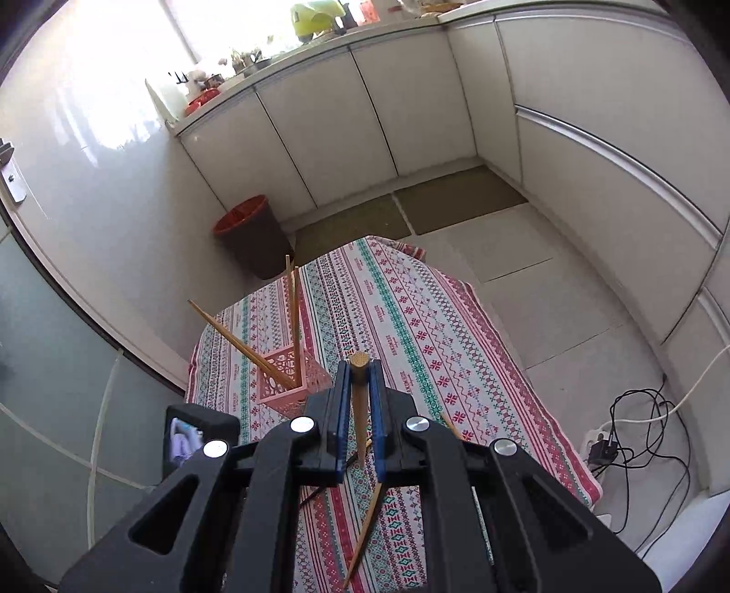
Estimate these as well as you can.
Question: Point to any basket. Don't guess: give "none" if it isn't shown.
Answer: (x=292, y=379)

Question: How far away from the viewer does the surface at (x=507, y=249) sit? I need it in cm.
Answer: Roughly 82.1 centimeters.

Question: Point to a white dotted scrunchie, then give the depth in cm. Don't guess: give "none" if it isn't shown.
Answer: none

